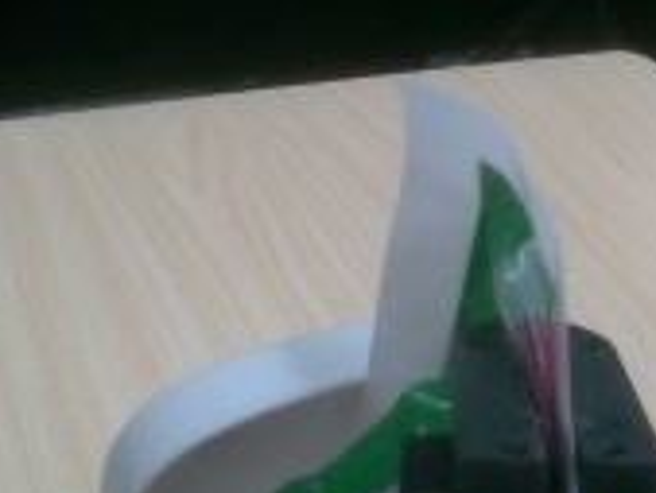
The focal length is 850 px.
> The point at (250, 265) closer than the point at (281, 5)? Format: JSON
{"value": true}
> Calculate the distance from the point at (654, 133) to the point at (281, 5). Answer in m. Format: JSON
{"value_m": 0.550}
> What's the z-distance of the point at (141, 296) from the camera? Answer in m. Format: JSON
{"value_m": 0.379}
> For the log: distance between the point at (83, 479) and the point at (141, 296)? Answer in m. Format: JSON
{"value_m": 0.093}
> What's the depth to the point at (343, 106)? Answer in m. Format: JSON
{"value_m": 0.505}
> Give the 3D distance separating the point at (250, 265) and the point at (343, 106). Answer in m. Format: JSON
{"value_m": 0.146}
